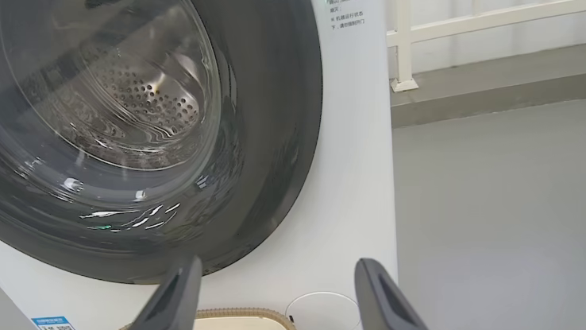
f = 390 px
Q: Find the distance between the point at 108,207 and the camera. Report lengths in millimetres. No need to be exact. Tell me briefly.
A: The camera depth at the point at 108,207 is 449 millimetres.
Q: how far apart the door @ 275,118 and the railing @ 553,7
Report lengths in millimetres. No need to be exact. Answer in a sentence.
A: The straight-line distance between the door @ 275,118 and the railing @ 553,7 is 1107 millimetres.
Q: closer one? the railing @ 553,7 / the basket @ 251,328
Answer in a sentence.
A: Between the railing @ 553,7 and the basket @ 251,328, the one closer to the camera is the basket.
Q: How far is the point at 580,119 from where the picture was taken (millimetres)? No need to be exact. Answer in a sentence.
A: The distance from the camera to the point at 580,119 is 1000 millimetres.
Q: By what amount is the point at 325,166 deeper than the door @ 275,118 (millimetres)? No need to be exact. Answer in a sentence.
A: Relative to the door @ 275,118, the point at 325,166 is further back by 65 millimetres.
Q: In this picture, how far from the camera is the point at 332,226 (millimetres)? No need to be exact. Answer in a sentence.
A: The camera sees the point at 332,226 at a depth of 451 millimetres.
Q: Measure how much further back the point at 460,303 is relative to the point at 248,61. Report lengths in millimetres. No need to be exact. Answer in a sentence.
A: The distance from the camera to the point at 460,303 exceeds that to the point at 248,61 by 260 millimetres.
